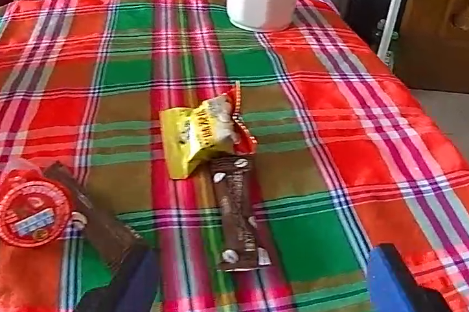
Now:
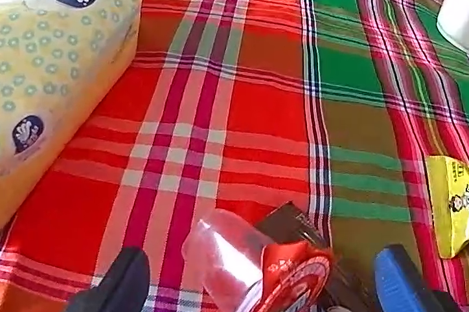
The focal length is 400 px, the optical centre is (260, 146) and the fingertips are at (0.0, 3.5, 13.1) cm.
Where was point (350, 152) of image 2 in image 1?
[110, 125]
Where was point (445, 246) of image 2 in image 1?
[177, 171]
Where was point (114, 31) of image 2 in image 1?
out of view
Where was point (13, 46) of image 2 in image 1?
out of view
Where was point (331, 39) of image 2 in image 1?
[120, 53]
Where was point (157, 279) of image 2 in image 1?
out of view
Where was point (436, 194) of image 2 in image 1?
[168, 136]
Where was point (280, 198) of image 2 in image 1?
[55, 161]
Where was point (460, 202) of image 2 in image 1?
[185, 136]
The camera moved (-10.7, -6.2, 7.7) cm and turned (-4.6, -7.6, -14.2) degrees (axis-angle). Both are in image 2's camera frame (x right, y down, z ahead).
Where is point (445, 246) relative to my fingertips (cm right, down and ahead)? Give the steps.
Same point in image 1: (177, 171)
Lens distortion: too large to triangulate
Depth: about 17.1 cm
Right of the camera: about 8.8 cm
Down from the camera: about 4.7 cm
Offset = (right, down, depth) - fingertips = (8.8, 4.7, 17.1) - (0.0, 3.5, 13.1) = (8.8, 1.2, 4.0) cm
Between the fingers? no
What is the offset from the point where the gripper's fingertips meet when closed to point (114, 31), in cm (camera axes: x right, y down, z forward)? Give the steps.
Same point in image 1: out of view, so can't triangulate
Depth: about 17.4 cm
Right of the camera: about -6.8 cm
Down from the camera: about -5.4 cm
Offset = (right, down, depth) - fingertips = (-6.8, -5.4, 17.4) - (0.0, 3.5, 13.1) = (-6.8, -8.9, 4.3) cm
Between the fingers? no
